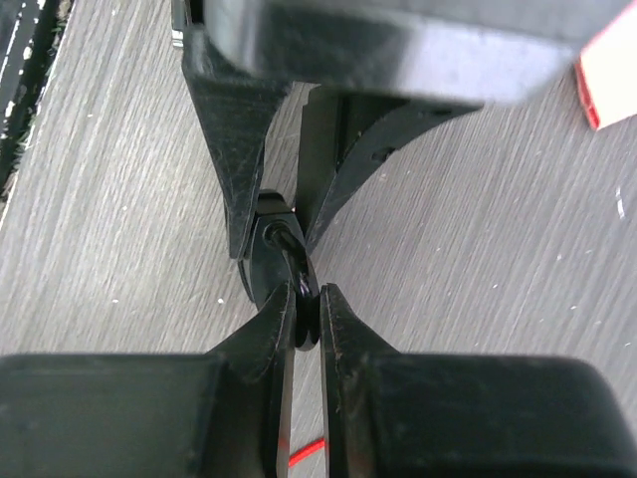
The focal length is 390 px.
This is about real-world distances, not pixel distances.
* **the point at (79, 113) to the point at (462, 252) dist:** 24.1 centimetres
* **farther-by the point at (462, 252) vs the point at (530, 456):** 22.6 centimetres
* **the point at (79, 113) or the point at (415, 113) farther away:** the point at (79, 113)
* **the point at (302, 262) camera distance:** 13.9 centimetres
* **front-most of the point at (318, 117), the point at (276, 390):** the point at (276, 390)
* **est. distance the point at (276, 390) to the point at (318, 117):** 10.4 centimetres
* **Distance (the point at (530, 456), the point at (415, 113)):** 7.8 centimetres
